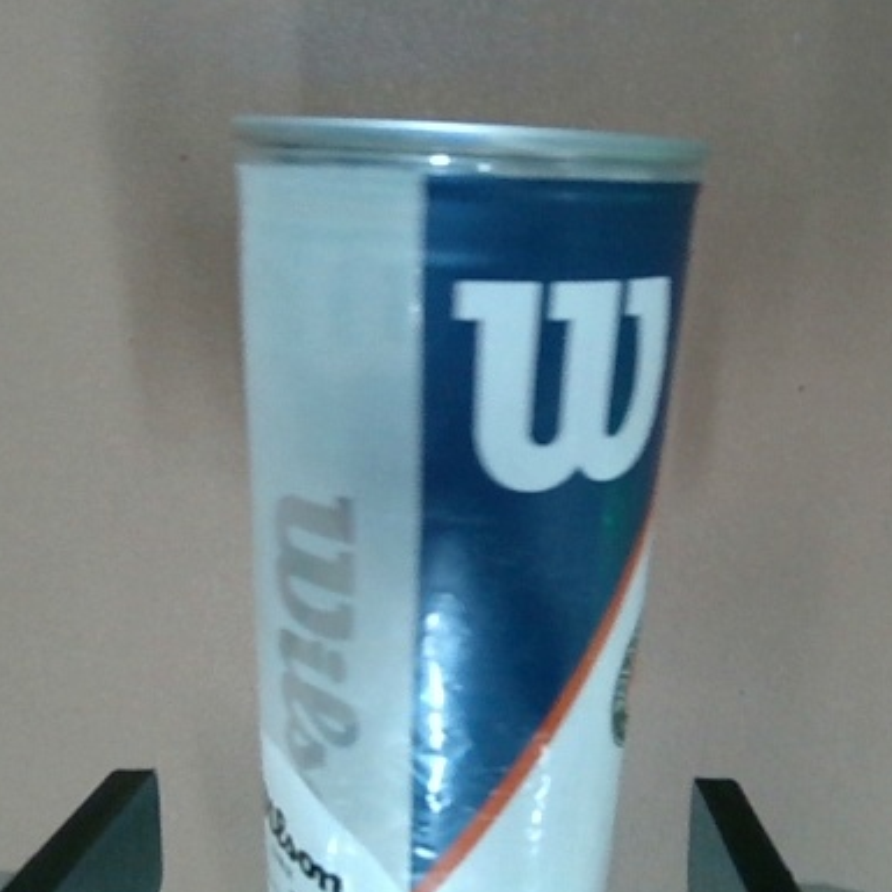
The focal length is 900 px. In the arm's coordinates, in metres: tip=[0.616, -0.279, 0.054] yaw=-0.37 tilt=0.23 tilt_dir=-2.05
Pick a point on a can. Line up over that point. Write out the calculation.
Can: at (463, 289)
Spot straight below the gripper: (427, 831)
Gap right in the image ≈ 0.010 m
Gap up in the image ≈ 0.098 m
Image right, in the arm's axes = (cos(yaw), sin(yaw)) = (cos(-0.37), sin(-0.37)) = (0.932, -0.362)
Image up, in the arm's axes = (-sin(yaw), cos(yaw)) = (0.362, 0.932)
Move = gap right × image right + gap up × image up = 0.010 × (0.932, -0.362) + 0.098 × (0.362, 0.932) = (0.045, 0.088) m
Goal = tip + move = (0.616, -0.279) + (0.045, 0.088) = (0.661, -0.191) m
Length of the move = √(0.045² + 0.088²) = 0.099 m
Lined up before moving (within 0.02 m)? 0.099 ≥ 0.02, so no
